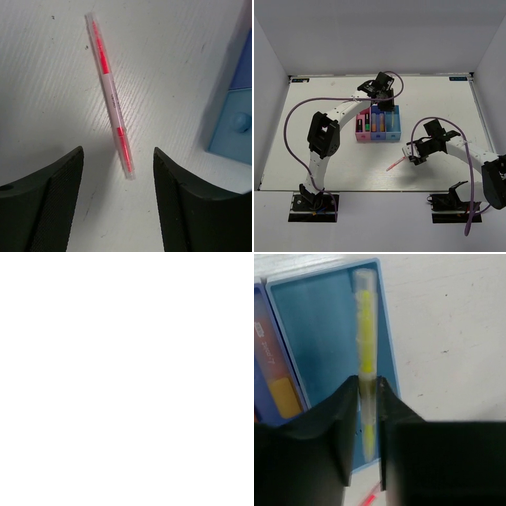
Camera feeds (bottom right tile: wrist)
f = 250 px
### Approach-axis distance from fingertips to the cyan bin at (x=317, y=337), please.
About 81 mm.

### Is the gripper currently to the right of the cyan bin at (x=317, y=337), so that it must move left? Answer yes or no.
Yes.

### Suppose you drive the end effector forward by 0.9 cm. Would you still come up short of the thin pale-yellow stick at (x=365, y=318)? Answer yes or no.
Yes.

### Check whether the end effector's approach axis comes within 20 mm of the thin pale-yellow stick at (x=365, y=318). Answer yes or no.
No.

